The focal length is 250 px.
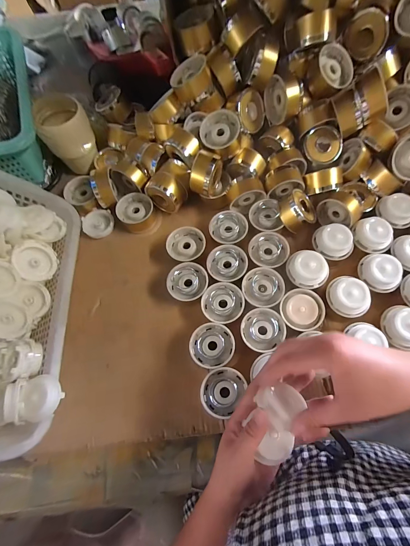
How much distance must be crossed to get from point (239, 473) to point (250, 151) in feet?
1.586

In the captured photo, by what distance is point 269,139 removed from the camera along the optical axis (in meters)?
0.483

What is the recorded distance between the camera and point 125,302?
44.7cm

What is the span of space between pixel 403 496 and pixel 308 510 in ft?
0.264

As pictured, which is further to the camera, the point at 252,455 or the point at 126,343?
the point at 126,343

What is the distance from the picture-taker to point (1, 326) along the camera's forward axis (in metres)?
0.371

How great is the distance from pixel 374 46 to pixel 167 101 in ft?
1.140

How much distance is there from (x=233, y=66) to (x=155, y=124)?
162mm

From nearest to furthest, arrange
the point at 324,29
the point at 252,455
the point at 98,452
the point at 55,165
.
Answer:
the point at 252,455 < the point at 98,452 < the point at 324,29 < the point at 55,165

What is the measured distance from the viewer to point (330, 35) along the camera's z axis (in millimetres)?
422

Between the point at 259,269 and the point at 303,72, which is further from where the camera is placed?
the point at 303,72

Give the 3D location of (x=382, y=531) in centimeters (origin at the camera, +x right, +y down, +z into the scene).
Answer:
(12.8, 18.7, 14.8)

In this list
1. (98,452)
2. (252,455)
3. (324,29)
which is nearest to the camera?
(252,455)

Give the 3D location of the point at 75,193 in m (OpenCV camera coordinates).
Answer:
(-0.245, -0.146, 0.525)

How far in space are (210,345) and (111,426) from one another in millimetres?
193

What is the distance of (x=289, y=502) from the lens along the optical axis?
0.183m

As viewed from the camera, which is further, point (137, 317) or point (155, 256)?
point (155, 256)

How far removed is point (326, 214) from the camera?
1.487 ft

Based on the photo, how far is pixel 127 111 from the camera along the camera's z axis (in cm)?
59.6

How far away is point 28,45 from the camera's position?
72.1 centimetres

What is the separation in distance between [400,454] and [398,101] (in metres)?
0.536

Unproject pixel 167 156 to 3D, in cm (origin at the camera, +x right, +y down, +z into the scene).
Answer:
(-6.6, -20.9, 50.2)

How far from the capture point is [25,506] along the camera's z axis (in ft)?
1.124
